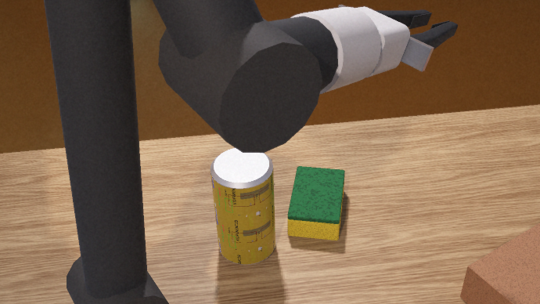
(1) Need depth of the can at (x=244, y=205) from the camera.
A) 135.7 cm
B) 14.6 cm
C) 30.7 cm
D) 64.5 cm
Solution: D
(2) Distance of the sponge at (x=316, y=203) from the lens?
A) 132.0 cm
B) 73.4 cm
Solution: B
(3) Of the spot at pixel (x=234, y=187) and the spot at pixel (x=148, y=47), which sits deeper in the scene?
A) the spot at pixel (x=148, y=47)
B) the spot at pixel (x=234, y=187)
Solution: A
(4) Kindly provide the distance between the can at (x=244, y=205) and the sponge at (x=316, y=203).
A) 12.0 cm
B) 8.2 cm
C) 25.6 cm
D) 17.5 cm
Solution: A
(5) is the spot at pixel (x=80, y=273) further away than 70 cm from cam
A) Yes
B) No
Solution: B
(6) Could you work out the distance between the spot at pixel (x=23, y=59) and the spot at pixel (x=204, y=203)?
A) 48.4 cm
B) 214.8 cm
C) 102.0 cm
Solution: B
